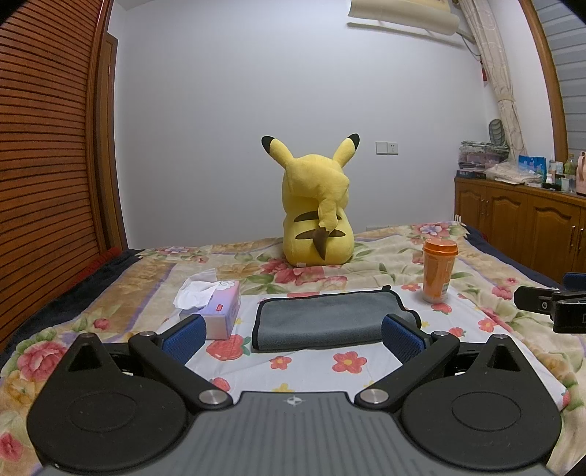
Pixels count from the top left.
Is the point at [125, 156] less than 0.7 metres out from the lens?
No
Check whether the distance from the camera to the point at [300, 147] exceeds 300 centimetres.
No
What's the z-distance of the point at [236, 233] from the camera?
The point at [236, 233] sits about 186.8 centimetres away.
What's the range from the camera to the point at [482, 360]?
6.8 centimetres from the camera.
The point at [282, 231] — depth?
It's about 188.4 centimetres away.
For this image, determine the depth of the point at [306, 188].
Depth: 79.3 centimetres.
